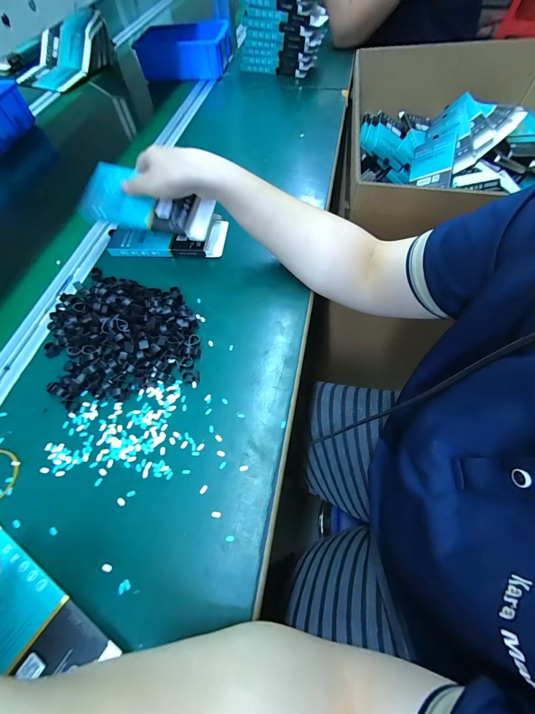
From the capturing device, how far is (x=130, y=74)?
0.83 metres

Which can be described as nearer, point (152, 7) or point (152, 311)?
point (152, 311)

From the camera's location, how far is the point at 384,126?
0.64 m

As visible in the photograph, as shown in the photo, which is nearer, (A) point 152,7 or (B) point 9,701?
(B) point 9,701

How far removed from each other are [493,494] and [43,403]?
41.2 centimetres

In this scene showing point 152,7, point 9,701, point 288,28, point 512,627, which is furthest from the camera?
point 152,7

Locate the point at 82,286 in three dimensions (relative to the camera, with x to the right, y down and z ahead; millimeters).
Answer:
(-231, -88, 366)

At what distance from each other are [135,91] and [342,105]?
0.66 meters

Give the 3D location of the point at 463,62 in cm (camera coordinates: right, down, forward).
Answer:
(44.1, -66.0, 65.6)

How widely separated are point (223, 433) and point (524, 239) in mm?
283

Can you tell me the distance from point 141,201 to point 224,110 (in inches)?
17.09

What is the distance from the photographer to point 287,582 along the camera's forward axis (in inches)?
18.24

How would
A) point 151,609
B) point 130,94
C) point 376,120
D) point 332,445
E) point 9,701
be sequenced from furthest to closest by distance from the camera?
point 130,94 > point 376,120 > point 332,445 > point 151,609 > point 9,701

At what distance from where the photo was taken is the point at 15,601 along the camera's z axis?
0.722ft

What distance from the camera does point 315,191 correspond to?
45.7cm

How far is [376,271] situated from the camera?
1.068 ft

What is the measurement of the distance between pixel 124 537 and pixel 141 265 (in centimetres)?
32.3

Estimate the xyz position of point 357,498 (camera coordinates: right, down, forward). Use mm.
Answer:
(143, 226, 466)

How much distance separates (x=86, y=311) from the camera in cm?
34.6

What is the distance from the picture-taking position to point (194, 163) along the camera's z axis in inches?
11.94

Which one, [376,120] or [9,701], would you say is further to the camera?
[376,120]

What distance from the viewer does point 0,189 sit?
526mm

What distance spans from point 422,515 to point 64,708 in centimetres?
24.7
